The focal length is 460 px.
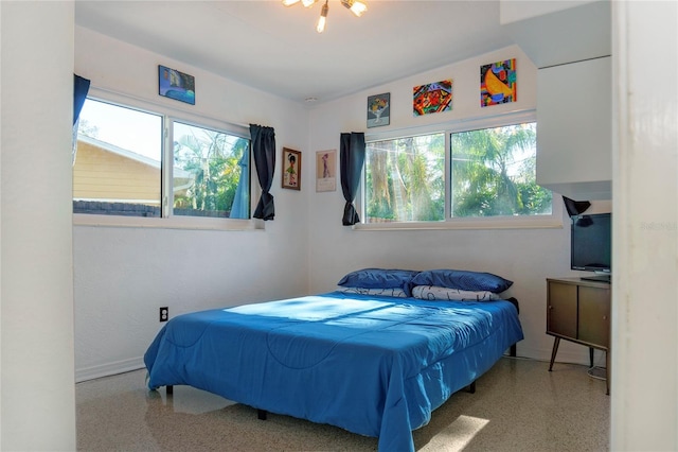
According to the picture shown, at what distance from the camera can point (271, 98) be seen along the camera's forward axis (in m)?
4.84

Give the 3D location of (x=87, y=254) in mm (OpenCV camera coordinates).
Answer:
(-1794, 200, 3281)

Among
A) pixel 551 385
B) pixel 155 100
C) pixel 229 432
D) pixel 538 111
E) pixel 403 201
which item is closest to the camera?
pixel 538 111

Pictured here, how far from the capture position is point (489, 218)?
418cm

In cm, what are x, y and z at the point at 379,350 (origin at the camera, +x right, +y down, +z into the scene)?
(19, 57, 209)

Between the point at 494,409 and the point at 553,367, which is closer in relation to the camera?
the point at 494,409

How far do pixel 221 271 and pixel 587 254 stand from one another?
10.00 ft

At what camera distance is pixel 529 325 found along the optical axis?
12.8ft

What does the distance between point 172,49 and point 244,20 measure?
79 centimetres

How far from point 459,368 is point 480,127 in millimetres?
2465

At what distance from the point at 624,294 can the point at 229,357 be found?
7.73 feet

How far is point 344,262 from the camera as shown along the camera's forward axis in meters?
4.98

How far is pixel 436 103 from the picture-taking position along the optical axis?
173 inches

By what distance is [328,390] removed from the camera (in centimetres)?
216

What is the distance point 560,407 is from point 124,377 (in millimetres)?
2966

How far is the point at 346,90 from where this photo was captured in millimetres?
4844

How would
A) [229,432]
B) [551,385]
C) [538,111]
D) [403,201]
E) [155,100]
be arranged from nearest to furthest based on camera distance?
[538,111] → [229,432] → [551,385] → [155,100] → [403,201]

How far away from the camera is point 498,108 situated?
13.3 ft

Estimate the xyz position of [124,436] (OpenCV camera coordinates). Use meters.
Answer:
(-1.09, 1.07, 2.34)

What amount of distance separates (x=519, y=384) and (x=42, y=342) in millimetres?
3284

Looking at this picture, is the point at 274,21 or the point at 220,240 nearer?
the point at 274,21

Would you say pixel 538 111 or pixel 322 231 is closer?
pixel 538 111

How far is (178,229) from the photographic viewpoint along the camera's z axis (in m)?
3.91
